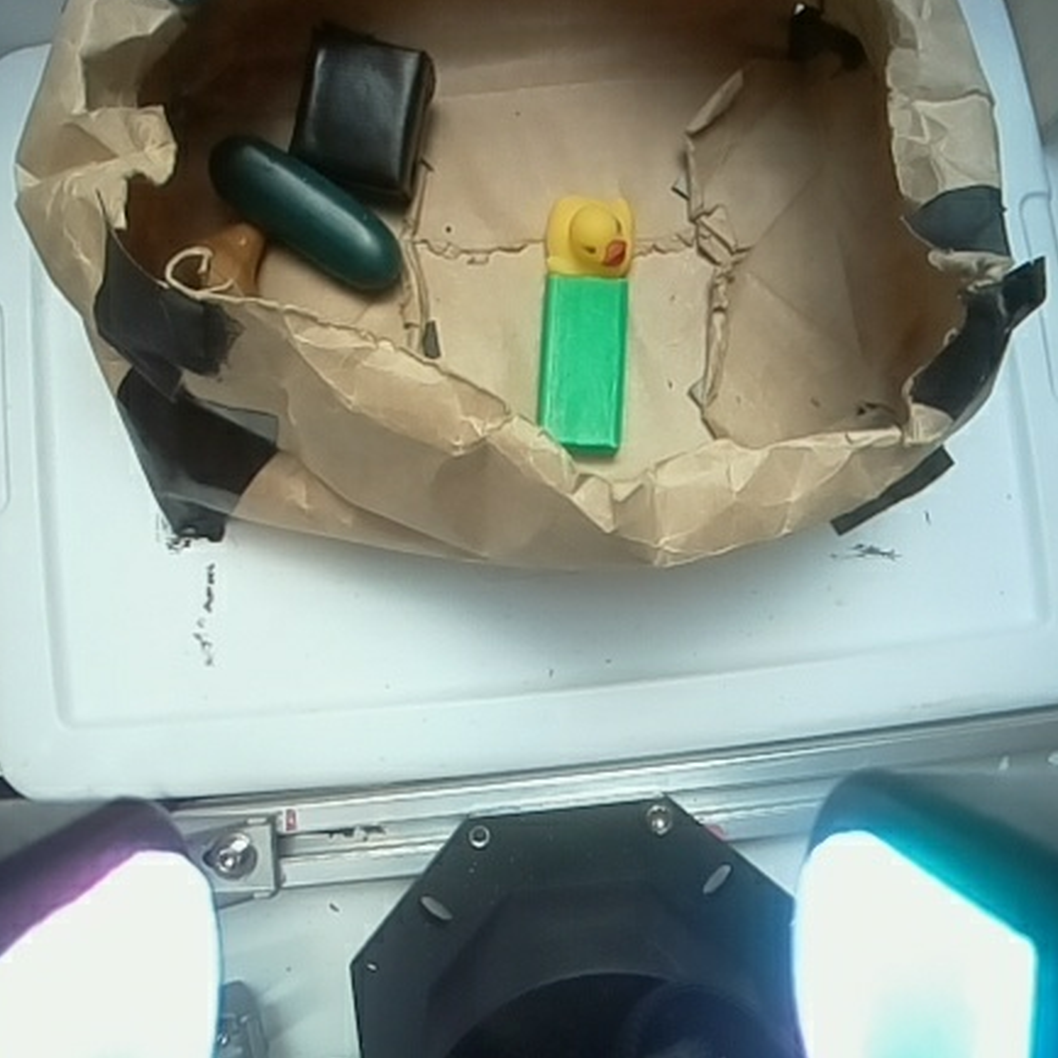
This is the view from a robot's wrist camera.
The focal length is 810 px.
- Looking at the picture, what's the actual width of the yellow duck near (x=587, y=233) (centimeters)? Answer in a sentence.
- In reality, the yellow duck near (x=587, y=233) is 3.0 centimeters wide.
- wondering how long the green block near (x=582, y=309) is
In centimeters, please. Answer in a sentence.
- A ruler laid along the green block near (x=582, y=309) would read about 6.3 centimeters.
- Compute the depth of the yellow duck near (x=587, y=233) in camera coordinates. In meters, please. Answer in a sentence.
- From where the picture was taken, the yellow duck near (x=587, y=233) is about 0.274 meters away.
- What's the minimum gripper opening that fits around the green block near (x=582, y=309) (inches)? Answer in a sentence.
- The estimated width of the green block near (x=582, y=309) is 1.1 inches.
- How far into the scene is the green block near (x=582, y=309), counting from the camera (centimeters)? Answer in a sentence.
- Looking through the camera, the green block near (x=582, y=309) is about 28.2 centimeters away.
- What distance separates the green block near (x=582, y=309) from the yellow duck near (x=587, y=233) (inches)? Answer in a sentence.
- The distance of the green block near (x=582, y=309) from the yellow duck near (x=587, y=233) is about 1.0 inches.
